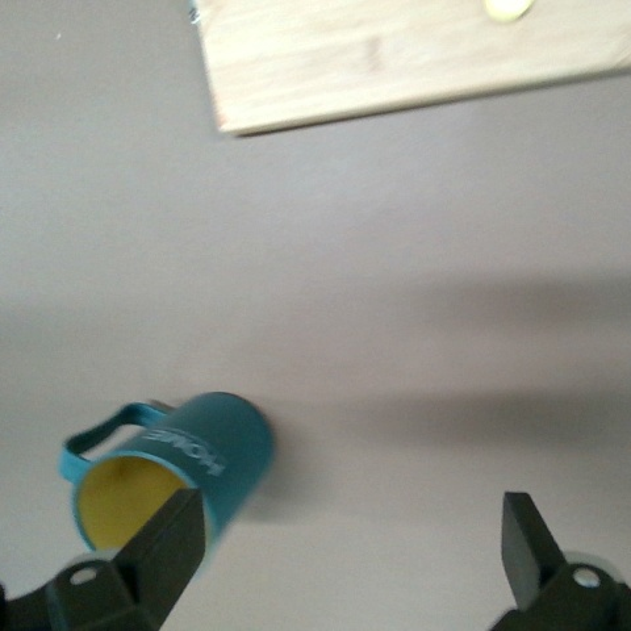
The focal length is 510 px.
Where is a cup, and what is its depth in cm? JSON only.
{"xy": [212, 446], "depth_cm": 29.6}
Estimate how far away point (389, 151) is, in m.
0.300
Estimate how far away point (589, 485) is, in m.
0.326
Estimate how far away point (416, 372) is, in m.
0.327
